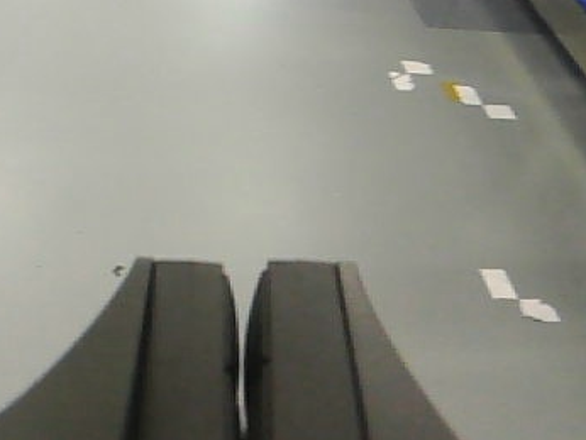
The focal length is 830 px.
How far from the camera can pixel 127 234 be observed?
1.431 meters

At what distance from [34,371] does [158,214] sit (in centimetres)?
34.1

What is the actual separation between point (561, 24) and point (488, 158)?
1.510 ft

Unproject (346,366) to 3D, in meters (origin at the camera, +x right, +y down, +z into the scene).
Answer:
(0.006, 0.017, 0.101)

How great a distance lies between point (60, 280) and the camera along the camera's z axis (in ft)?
4.415

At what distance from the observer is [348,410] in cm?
9.4

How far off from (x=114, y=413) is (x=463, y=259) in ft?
4.788

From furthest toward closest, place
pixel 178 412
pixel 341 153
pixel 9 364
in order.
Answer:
pixel 341 153 → pixel 9 364 → pixel 178 412

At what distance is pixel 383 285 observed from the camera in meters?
1.450

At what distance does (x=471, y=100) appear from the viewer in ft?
6.226

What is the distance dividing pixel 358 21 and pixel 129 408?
200.6 cm

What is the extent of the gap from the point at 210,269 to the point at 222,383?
23 mm

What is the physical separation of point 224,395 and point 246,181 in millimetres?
1441

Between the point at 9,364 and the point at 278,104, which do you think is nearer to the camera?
the point at 9,364

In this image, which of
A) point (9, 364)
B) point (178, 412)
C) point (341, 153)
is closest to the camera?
point (178, 412)

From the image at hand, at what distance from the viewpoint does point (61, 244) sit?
1384mm

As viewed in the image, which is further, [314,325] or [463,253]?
[463,253]

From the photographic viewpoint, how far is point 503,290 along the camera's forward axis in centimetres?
149.2

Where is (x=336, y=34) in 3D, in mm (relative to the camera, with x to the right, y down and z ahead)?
(103, -436, 1949)

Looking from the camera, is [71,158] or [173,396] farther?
[71,158]

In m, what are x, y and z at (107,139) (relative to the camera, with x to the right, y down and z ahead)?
(-0.352, -0.151, 1.557)

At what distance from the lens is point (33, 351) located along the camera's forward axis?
1265mm

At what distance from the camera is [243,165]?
156.9 cm
